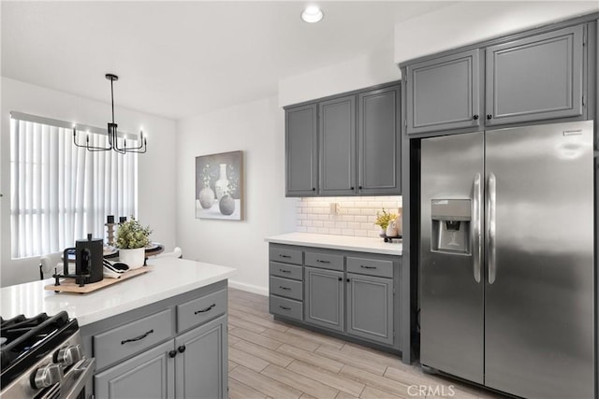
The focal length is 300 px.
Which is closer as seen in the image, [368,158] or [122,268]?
[122,268]

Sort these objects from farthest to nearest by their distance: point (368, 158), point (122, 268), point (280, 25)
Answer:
point (368, 158) > point (280, 25) > point (122, 268)

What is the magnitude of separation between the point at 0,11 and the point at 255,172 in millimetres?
2883

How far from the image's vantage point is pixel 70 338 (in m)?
1.04

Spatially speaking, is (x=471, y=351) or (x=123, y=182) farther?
(x=123, y=182)

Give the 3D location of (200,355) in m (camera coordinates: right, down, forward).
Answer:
(-0.56, 0.88, 1.68)

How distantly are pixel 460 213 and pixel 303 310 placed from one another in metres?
1.82

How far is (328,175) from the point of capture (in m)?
3.28

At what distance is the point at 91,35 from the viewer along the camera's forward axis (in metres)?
2.62

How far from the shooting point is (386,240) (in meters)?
2.98

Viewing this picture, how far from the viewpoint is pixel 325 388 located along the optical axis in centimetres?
219

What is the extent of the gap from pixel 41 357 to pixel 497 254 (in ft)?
7.93

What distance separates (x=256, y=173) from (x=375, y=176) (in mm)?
1995

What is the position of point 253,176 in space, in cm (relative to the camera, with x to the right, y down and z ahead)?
(-69, -35, 445)

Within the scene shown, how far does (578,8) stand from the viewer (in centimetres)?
183

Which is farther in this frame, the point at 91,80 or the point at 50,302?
the point at 91,80

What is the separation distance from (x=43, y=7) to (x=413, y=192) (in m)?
3.25

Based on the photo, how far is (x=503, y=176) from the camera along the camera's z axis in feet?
6.64

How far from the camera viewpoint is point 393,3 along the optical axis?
2256 millimetres

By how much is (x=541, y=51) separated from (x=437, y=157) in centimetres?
90

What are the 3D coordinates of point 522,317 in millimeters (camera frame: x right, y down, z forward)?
(1469, 776, 1965)

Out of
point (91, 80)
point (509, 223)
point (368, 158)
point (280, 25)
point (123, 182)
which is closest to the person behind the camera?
point (509, 223)

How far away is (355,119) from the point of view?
3.11m
